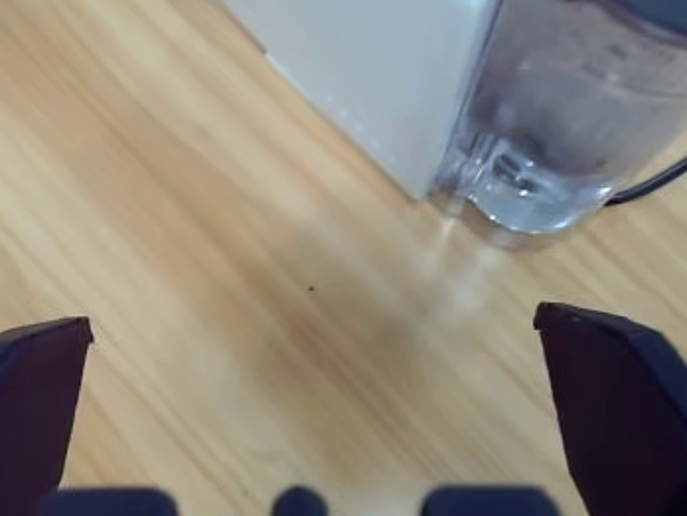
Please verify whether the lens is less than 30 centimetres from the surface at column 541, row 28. yes
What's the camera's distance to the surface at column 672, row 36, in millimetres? The surface at column 672, row 36 lies at roughly 164 millimetres from the camera.
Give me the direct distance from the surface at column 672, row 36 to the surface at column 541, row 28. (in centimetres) The actual distance between the surface at column 672, row 36 and the surface at column 541, row 28 is close to 3.6 centimetres.
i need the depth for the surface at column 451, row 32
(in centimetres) In this image, the depth of the surface at column 451, row 32 is roughly 20.9 centimetres.
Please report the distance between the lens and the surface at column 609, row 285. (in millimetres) In camera coordinates, the surface at column 609, row 285 has a depth of 315 millimetres.
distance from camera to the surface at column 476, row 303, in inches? The distance from the camera to the surface at column 476, row 303 is 12.3 inches.
